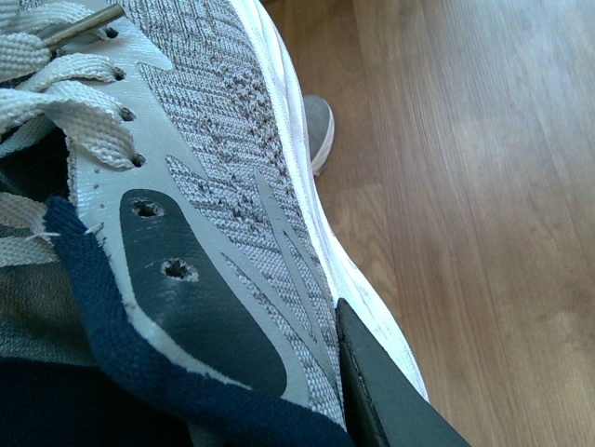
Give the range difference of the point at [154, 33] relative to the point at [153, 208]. 1.3 in more distance.
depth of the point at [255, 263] I'd say 2.9 in.
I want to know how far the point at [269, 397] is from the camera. 2.3 in.
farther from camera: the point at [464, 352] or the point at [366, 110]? The point at [366, 110] is more distant.
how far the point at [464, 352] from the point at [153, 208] Close to 18.8 in.
